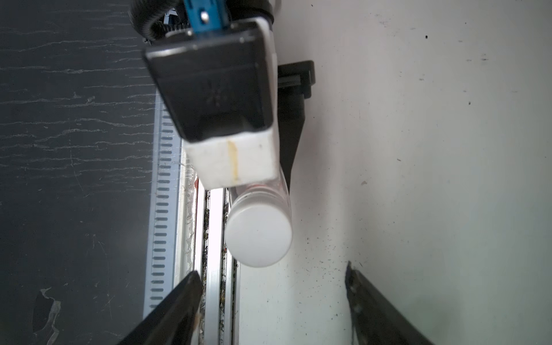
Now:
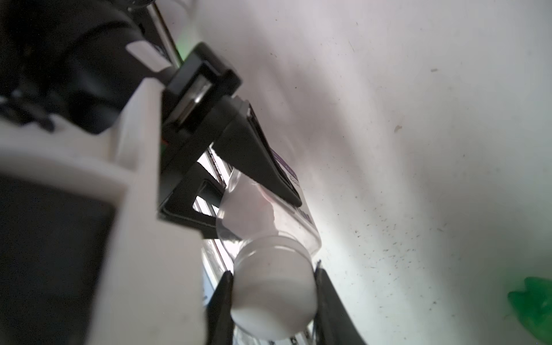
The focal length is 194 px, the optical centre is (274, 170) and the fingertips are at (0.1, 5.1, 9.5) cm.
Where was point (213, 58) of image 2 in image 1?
[312, 72]
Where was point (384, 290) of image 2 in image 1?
[308, 291]
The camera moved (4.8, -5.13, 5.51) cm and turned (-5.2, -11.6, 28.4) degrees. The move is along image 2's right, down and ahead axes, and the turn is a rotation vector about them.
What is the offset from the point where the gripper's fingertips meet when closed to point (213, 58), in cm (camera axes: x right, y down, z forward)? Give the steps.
Match in image 1: (312, 72)
Lens distortion: small
Without the rotation = (312, 72) rotated by (5.2, 11.6, -28.4) degrees = (294, 28)
Disparity in x = 294 - 213 = 81 px
Pixels from centre = 294 - 274 = 20 px
Depth = (focal length * move right - pixels from centre * move ahead) / disparity = (194 * 4.8 - 20 * 5.51) / 81 = (931.2 - 110.2) / 81 = 821 / 81 = 10.1 cm
Right of the camera: about -3.2 cm
Down from the camera: about -5.4 cm
From the fingertips = (right, down, depth) - fingertips = (-3.2, -5.4, 10.1) - (0.1, 5.1, 9.5) = (-3.3, -10.5, 0.6) cm
Is that point where the fingertips would close? no
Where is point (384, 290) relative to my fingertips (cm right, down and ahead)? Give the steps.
Match in image 1: (308, 291)
Lens distortion: small
Without the rotation = (308, 291) rotated by (5.2, 11.6, -28.4) degrees = (399, 237)
Disparity in y = 237 - 290 = -53 px
Pixels from centre = 237 - 170 = 67 px
Depth = (focal length * move down - pixels from centre * move ahead) / disparity = (194 * (-5.13) - 67 * 5.51) / (-53) = (-995.22 - 369.17) / (-53) = -1364.39 / (-53) = 25.7 cm
Right of the camera: about 14.6 cm
Down from the camera: about 14.9 cm
From the fingertips = (right, down, depth) - fingertips = (14.6, 14.9, 25.7) - (0.1, 5.1, 9.5) = (14.5, 9.8, 16.2) cm
Is that point where the fingertips would close? no
